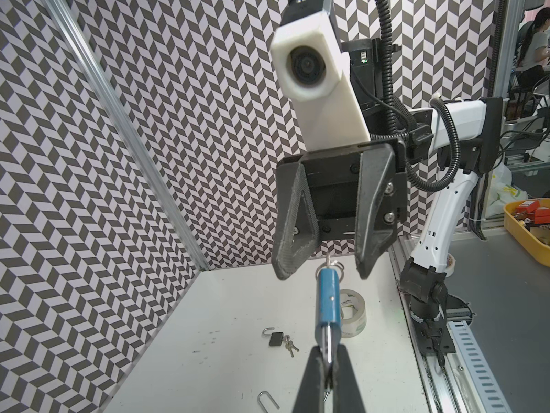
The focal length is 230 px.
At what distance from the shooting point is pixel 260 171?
30.93 inches

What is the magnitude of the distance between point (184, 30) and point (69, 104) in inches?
12.67

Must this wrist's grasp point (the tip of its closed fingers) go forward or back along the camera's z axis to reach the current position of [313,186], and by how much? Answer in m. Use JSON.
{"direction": "forward", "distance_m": 0.101}

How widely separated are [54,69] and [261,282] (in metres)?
0.70

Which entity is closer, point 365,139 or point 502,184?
point 365,139

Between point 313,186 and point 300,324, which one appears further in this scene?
point 300,324

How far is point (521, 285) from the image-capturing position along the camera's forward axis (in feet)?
1.45

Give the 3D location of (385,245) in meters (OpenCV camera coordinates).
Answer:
(0.078, 0.026, 0.148)

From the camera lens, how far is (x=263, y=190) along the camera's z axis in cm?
81.1

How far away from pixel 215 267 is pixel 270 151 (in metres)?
0.53

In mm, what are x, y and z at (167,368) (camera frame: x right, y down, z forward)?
(-262, 381, 614)

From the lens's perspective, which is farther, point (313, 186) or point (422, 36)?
point (422, 36)

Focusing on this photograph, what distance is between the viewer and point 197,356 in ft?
2.00

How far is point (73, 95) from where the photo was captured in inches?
27.76

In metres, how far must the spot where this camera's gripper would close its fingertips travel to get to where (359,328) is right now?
0.49

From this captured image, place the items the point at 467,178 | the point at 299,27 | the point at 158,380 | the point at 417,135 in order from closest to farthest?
the point at 299,27
the point at 417,135
the point at 467,178
the point at 158,380

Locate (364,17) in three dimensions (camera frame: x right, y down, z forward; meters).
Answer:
(0.217, -0.418, 0.552)

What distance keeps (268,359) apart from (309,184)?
0.49m

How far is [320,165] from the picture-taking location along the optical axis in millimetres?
175

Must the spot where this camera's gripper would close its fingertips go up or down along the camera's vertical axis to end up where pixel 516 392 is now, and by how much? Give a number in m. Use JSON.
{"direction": "down", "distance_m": 0.243}

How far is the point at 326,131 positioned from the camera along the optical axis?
17.2cm

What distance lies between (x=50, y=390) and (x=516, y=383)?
90.5 cm

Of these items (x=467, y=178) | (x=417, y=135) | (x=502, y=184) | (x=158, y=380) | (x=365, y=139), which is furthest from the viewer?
(x=502, y=184)

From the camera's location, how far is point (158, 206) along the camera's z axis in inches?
34.61

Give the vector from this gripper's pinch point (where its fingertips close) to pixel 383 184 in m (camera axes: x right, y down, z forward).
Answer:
(0.050, -0.071, 0.048)

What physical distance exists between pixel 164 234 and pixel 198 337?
35.8 cm

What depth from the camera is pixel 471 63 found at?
51.8 centimetres
